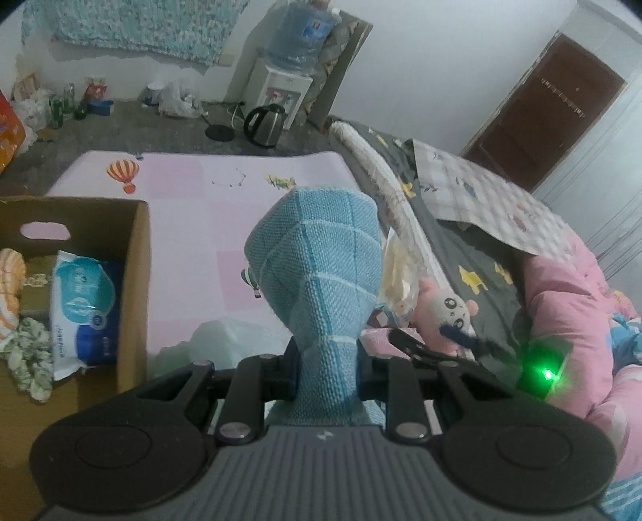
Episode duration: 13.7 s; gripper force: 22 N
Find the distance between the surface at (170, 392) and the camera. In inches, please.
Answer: 3.0
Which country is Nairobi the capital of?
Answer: Kenya
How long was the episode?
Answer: The episode lasted 13.7 s.
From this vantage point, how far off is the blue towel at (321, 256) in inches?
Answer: 4.7
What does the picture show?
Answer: A gripper holds a folded blue checked cloth above a pale pink mat, with an open cardboard box on the left and a bed with pink bedding on the right.
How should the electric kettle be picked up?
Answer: Hold it by its black handle and keep it upright, in case there is hot water inside.
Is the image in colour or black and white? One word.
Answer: Colour
